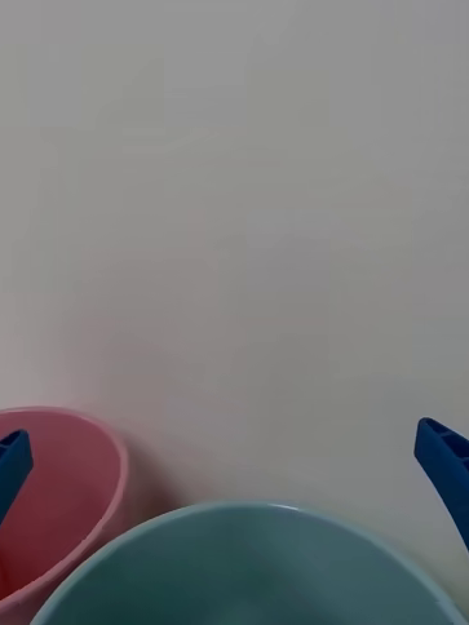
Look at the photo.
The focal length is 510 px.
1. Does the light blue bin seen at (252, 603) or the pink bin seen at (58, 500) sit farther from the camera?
the pink bin
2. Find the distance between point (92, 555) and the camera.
around 22.5 centimeters
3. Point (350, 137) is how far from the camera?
around 19.7 centimeters
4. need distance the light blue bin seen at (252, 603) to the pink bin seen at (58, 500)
around 16.0 centimeters
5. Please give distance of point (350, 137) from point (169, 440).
around 20.2 centimeters
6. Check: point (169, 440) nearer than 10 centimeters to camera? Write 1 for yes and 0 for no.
0
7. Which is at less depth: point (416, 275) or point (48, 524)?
point (416, 275)
